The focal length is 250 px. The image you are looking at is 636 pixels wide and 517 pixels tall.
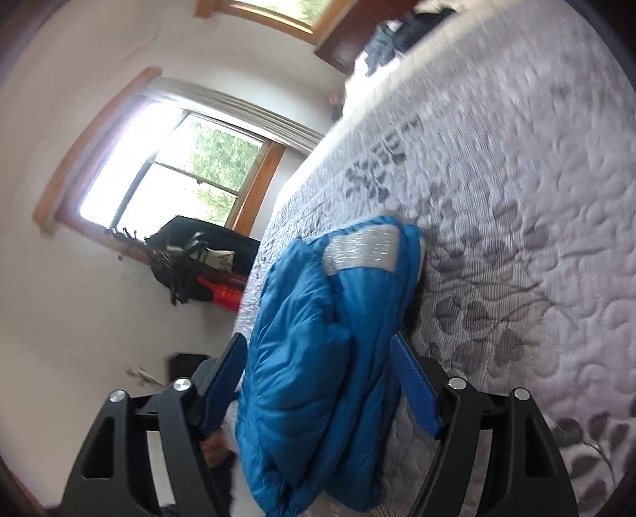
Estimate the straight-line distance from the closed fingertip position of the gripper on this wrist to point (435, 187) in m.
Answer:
0.160

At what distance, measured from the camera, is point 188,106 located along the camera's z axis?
1.628 meters

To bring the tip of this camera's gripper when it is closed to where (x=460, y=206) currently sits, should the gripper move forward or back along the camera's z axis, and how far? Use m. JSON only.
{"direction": "forward", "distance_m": 0.025}

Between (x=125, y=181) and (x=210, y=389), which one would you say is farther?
(x=125, y=181)

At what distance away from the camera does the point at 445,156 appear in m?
0.184

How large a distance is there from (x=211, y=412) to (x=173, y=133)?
7.768ft

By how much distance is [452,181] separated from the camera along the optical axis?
6.60 inches

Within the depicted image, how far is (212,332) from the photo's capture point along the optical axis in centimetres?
148.1

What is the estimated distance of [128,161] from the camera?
139.4 cm

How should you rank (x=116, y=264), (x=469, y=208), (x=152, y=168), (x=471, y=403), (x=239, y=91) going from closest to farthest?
(x=471, y=403) → (x=469, y=208) → (x=116, y=264) → (x=152, y=168) → (x=239, y=91)

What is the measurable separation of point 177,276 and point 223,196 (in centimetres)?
88.2

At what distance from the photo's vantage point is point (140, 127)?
1459mm

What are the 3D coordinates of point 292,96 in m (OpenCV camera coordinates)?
(-0.274, -1.961, 2.227)

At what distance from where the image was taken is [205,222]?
4.391ft

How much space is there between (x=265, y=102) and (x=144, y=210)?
62.66 inches

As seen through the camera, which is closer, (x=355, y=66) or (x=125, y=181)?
(x=125, y=181)

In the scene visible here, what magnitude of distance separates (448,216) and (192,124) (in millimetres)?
2407

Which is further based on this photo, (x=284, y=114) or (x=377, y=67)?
(x=284, y=114)

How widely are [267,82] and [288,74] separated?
41.0cm

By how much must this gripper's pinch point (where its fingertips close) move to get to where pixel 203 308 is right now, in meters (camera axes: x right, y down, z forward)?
(-0.750, 0.205, 1.345)

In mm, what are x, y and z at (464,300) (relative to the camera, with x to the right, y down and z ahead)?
(89, 18, 128)

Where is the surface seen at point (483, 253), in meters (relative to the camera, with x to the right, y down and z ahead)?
(0.103, -0.011, 0.125)

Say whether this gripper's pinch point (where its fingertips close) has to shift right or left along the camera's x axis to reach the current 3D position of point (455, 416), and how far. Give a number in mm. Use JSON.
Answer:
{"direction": "right", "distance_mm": 41}

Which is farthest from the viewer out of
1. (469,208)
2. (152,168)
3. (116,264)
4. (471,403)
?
(152,168)

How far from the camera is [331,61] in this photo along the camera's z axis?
1976 millimetres

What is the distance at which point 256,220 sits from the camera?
1.842 m

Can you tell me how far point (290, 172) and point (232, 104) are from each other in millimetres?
853
